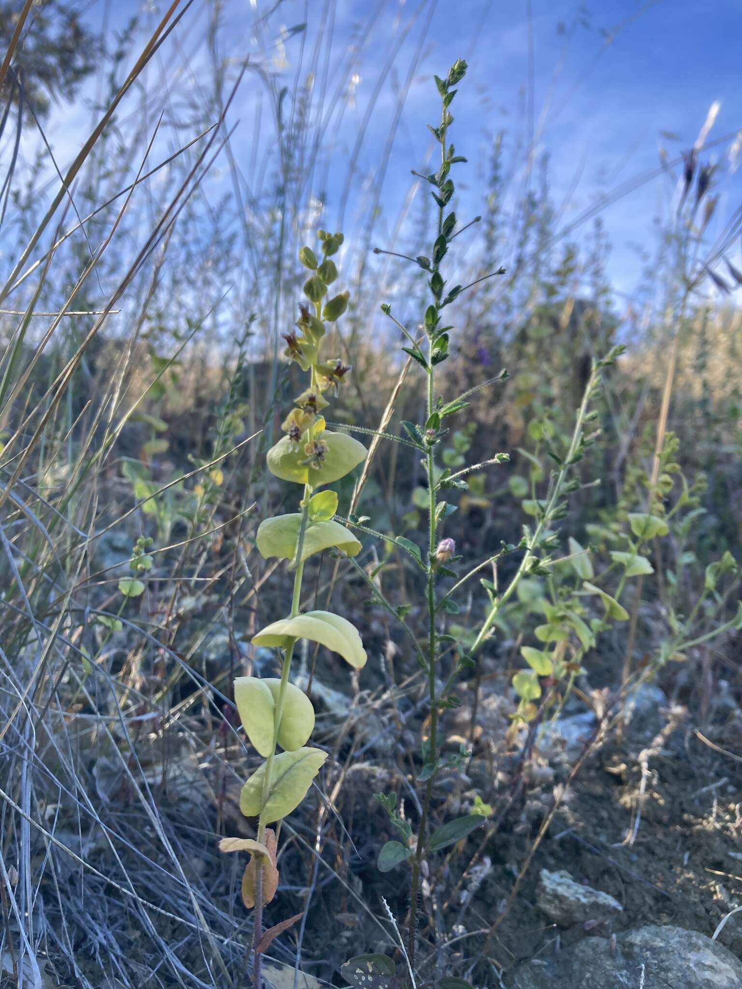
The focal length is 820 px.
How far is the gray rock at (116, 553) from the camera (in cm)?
63.9
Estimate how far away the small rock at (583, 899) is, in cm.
37.5
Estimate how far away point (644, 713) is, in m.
0.559
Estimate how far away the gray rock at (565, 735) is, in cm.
51.6
